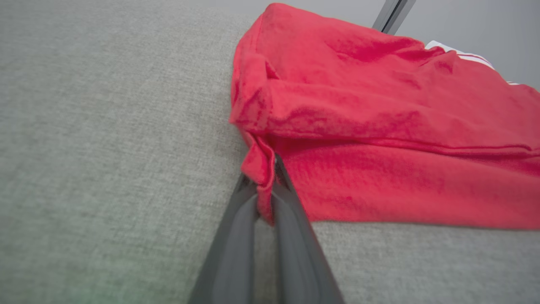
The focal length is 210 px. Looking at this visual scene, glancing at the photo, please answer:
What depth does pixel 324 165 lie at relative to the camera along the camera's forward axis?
100 mm

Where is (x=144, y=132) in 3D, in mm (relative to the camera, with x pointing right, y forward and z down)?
(-60, 98, -5)

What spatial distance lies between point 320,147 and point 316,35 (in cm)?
10.2

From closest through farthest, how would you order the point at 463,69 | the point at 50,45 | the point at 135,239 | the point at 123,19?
the point at 135,239 → the point at 50,45 → the point at 123,19 → the point at 463,69

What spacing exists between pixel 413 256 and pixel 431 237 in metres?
0.016

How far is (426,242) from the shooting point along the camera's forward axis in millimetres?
91

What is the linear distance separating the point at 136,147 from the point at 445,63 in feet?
0.852

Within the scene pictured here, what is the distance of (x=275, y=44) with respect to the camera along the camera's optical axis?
15.3 cm

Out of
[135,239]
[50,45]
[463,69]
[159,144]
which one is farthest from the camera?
[463,69]

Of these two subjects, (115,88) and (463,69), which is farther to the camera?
(463,69)

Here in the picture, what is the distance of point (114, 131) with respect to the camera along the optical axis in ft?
0.310

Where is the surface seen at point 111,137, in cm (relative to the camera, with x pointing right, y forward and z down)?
(-7.3, 9.2, -0.3)

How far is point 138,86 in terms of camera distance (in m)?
0.116

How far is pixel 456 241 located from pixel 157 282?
0.128 metres

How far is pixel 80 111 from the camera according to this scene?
3.84 inches

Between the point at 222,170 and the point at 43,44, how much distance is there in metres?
0.151

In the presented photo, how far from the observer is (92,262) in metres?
0.063

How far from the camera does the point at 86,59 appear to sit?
123 millimetres

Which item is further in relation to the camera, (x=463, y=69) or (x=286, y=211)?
(x=463, y=69)

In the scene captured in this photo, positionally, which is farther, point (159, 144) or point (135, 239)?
point (159, 144)

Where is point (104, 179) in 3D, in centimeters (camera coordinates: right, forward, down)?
(-6.6, 8.0, 1.4)

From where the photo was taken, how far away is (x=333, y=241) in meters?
0.084

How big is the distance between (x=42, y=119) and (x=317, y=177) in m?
0.131
